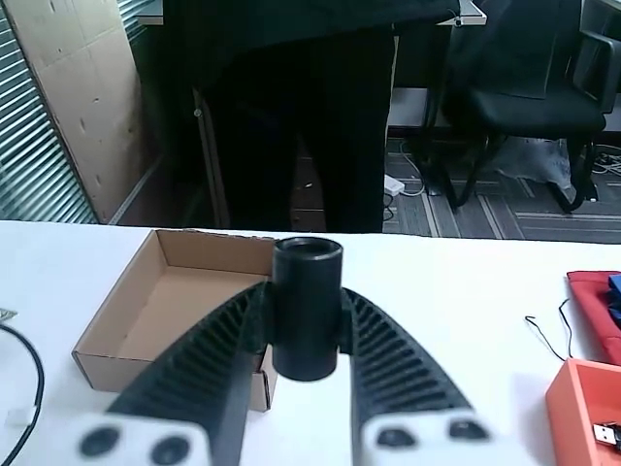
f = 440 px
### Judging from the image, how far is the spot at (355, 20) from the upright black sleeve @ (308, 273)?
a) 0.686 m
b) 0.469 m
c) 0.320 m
a) 0.686 m

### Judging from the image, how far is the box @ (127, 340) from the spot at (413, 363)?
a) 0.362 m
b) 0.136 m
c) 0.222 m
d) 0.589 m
a) 0.362 m

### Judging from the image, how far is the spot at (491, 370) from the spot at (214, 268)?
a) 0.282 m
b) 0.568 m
a) 0.282 m

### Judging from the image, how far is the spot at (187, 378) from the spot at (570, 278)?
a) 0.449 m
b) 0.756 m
a) 0.449 m

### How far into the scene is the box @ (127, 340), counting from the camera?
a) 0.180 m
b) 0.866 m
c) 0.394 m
c) 0.394 m

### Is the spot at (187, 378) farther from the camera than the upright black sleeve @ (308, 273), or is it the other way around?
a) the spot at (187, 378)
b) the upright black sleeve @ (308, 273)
b) the upright black sleeve @ (308, 273)

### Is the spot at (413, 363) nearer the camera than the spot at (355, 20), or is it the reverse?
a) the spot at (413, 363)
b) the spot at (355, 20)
a) the spot at (413, 363)

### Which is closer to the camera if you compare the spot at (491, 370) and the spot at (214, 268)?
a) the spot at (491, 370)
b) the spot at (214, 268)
a) the spot at (491, 370)

